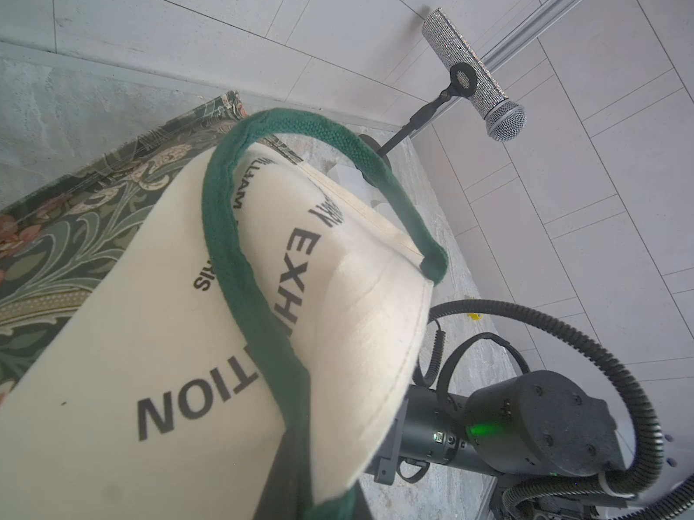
Of the two, the point at (621, 257) and the bag at (186, 342), the one nearest the camera is the bag at (186, 342).
Of the point at (623, 344) and the point at (425, 484), the one with the larger depth is the point at (623, 344).
In this image, the depth of the point at (196, 352) is roughly 9.9 cm.
The range from the camera to the point at (615, 136) is 65.7 cm.
The point at (486, 404) lies at roughly 21.8 cm from the camera.
The distance from the camera to the point at (419, 90) comes out to 72.7 cm.
The distance separating the point at (623, 344) and the bag at (186, 342) is roughly 91.2 cm.
